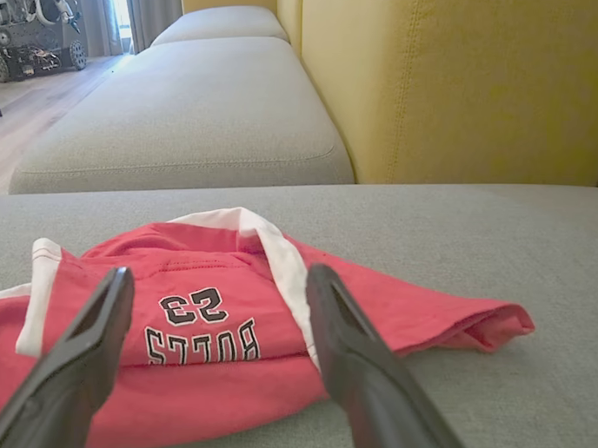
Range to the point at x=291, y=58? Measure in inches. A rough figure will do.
Approximately 49 in.
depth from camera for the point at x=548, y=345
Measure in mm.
The camera is 280 mm from the point at x=548, y=345.
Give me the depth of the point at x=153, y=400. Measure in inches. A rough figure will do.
7 in.
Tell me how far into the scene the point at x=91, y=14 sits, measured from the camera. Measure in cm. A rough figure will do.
336 cm, roughly.
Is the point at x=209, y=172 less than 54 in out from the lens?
yep
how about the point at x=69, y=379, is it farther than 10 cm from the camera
nope
